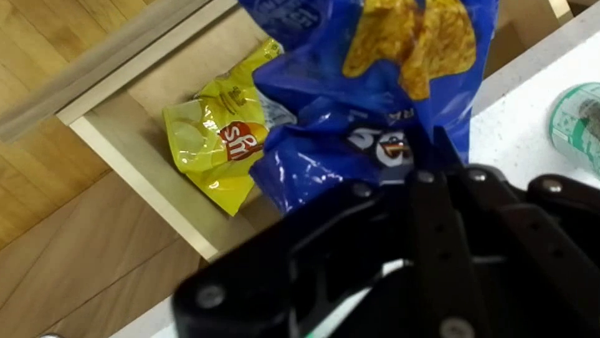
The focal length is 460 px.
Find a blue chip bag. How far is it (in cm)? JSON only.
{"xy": [381, 28], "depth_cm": 12.9}
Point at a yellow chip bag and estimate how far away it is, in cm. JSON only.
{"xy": [218, 125], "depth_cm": 40.6}
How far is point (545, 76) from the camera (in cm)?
30.7
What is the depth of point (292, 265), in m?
0.096
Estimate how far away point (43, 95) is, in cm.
30.2
